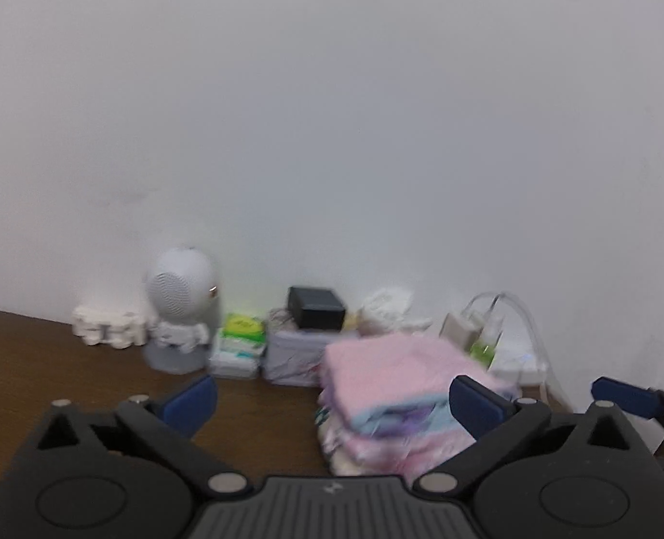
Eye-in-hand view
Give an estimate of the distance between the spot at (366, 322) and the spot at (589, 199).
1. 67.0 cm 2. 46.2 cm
2

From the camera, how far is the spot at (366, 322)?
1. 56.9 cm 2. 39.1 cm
2

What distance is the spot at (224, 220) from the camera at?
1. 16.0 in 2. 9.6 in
1

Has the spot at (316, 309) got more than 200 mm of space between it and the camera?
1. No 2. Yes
2

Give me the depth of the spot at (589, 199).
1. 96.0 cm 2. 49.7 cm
2

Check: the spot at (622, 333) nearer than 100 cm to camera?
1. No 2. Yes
2

